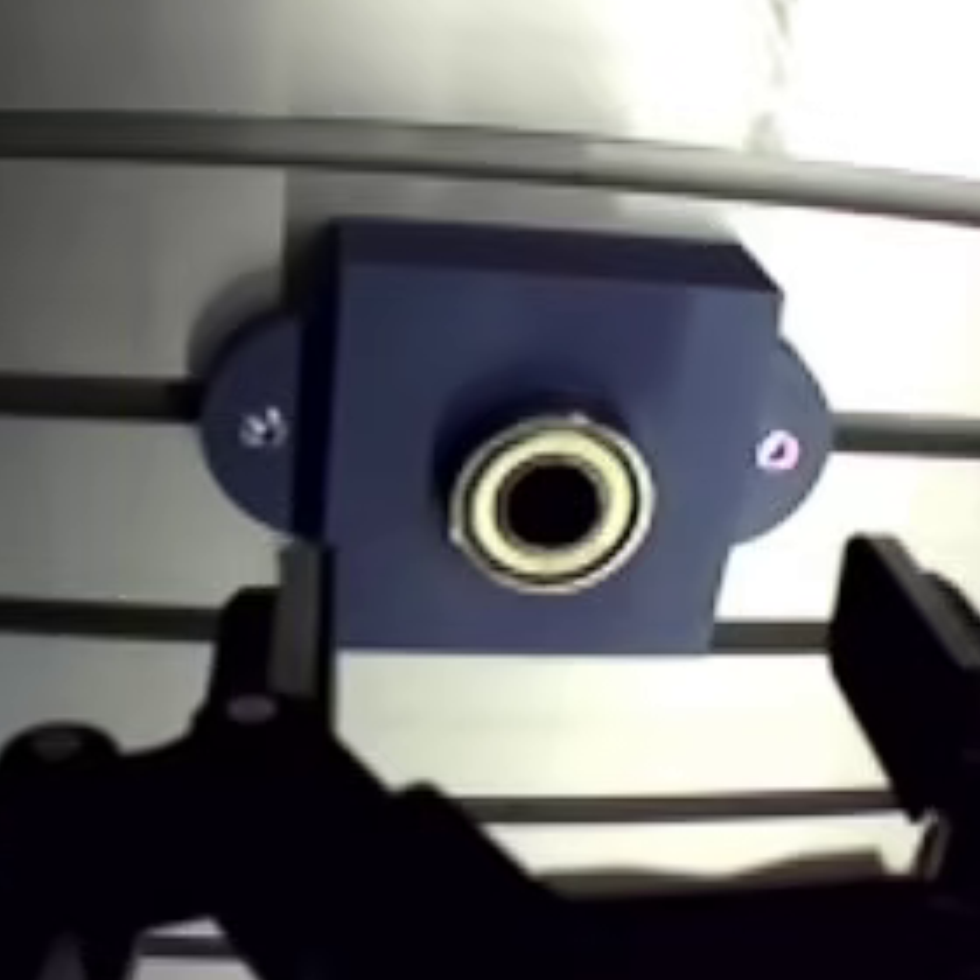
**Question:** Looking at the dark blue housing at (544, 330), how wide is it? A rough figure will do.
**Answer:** I'd say 0.08 m.

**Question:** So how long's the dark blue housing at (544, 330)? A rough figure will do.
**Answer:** close to 0.12 m

